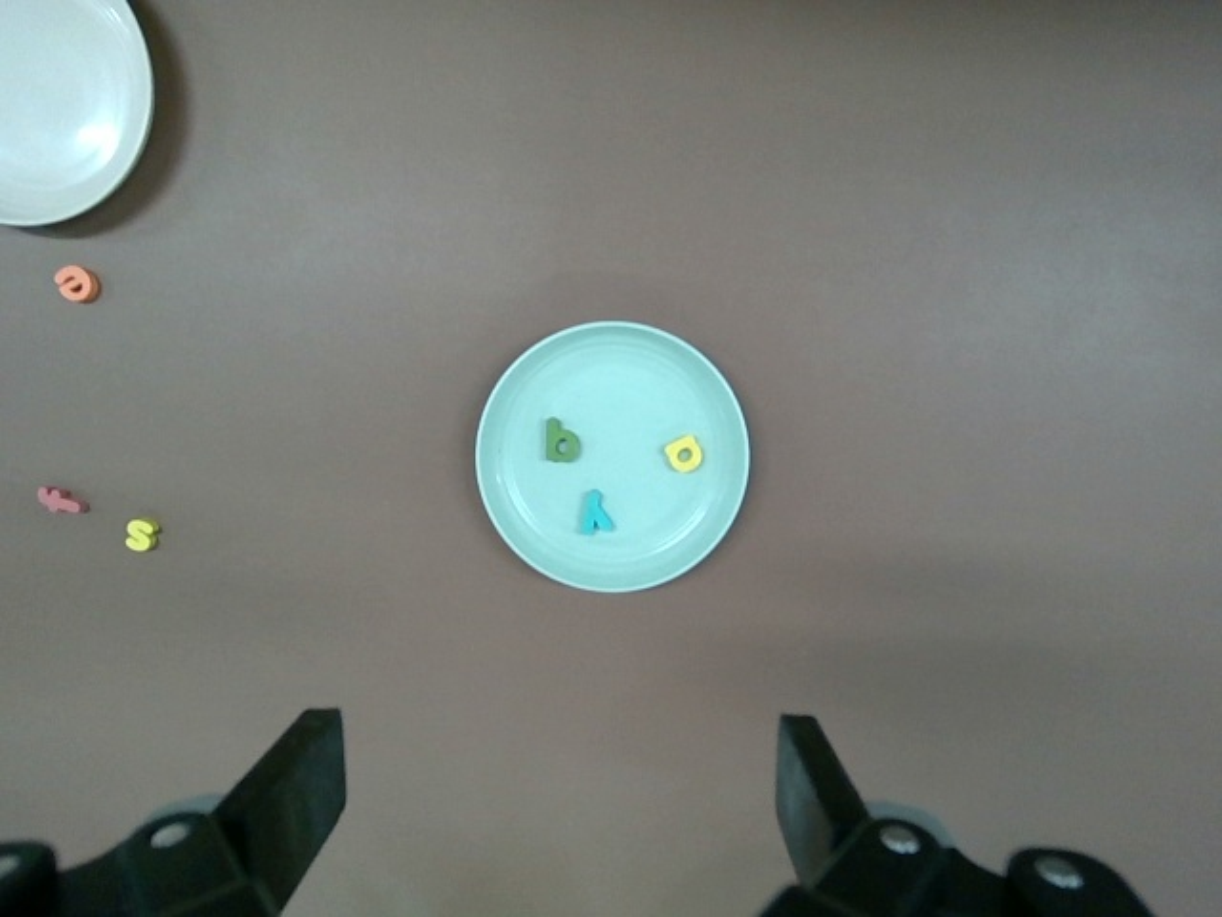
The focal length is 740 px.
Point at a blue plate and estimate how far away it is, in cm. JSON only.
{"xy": [621, 390], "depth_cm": 54.9}
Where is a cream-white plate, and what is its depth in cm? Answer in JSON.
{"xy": [73, 56], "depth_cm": 52.0}
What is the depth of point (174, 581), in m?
0.58
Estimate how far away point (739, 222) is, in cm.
53.6
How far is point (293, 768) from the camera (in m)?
0.13
